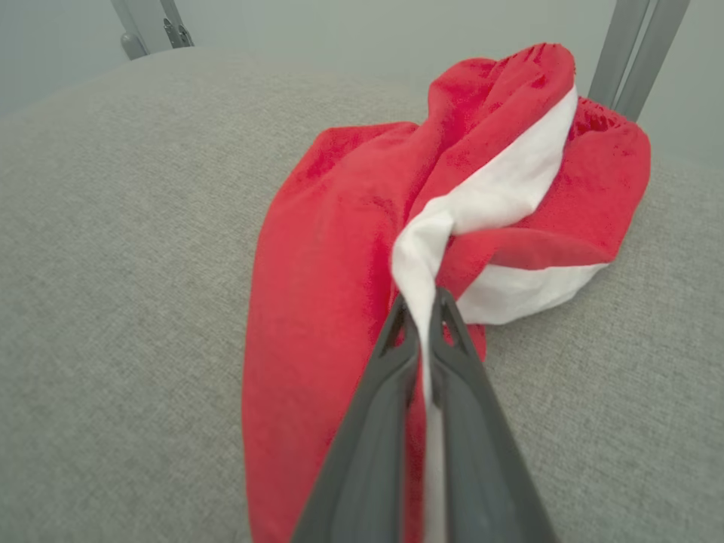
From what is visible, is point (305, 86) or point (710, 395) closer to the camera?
point (710, 395)

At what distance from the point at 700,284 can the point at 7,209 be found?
1.357 ft

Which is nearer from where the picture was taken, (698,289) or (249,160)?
(698,289)

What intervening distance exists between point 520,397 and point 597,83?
52.6 cm

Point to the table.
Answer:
(78, 189)

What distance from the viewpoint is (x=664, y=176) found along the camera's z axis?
221 millimetres

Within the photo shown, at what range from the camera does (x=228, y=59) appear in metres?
0.412

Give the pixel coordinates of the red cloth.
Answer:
[319, 250]

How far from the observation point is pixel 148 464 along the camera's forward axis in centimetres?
14.6

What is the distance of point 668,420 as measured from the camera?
0.404ft

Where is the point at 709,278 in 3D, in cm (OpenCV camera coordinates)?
(16.9, 0.4, 16.0)

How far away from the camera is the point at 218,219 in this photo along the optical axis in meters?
0.225

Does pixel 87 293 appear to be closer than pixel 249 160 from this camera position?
Yes

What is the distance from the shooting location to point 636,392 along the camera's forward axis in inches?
5.15

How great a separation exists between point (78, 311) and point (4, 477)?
0.075m

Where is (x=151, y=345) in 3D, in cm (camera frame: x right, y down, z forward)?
(-9.4, 3.3, 17.8)

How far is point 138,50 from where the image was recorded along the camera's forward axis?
0.936 metres

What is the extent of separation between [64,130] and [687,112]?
2.237 ft

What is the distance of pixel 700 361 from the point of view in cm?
13.5
